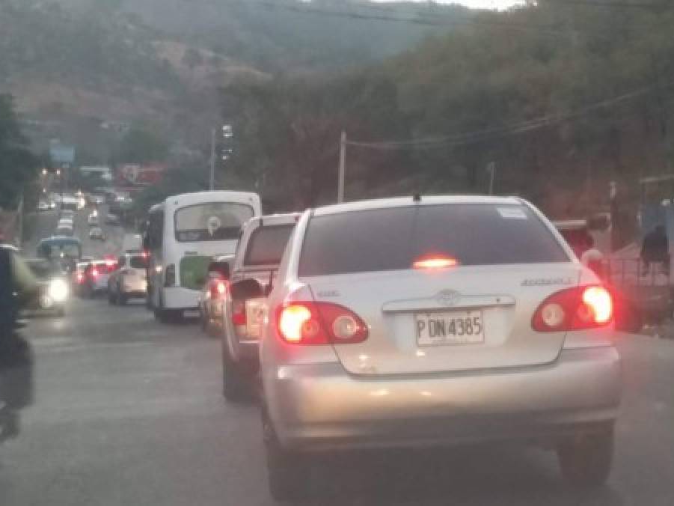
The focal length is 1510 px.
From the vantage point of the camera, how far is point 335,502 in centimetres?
837

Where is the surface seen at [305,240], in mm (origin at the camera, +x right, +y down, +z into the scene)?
(-177, -69, 8467)

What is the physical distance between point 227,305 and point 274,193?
205 feet

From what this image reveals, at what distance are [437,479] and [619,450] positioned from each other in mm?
1530

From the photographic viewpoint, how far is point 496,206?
860 cm

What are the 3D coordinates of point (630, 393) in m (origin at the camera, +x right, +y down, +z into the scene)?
(2.52, 1.20, 12.97)

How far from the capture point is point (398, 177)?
72.1 meters

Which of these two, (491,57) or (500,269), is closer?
(500,269)

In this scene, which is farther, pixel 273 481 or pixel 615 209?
pixel 615 209

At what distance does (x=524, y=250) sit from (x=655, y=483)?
164cm

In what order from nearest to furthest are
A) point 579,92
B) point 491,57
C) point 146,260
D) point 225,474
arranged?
1. point 225,474
2. point 146,260
3. point 579,92
4. point 491,57

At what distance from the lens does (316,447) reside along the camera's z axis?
24.9 feet

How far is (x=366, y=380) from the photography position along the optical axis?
24.5ft

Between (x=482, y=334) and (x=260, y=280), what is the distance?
6901 millimetres

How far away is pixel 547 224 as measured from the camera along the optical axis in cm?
838

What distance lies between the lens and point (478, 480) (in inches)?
350

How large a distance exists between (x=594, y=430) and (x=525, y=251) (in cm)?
104

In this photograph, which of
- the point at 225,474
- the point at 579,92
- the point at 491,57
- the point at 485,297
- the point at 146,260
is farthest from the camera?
the point at 491,57

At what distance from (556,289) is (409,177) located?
2479 inches

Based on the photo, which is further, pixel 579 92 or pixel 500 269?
pixel 579 92

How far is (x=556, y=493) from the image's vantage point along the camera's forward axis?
839 cm

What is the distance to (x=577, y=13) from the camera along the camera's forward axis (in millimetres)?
54257

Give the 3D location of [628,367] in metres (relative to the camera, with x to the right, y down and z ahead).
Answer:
(3.01, 1.18, 15.61)
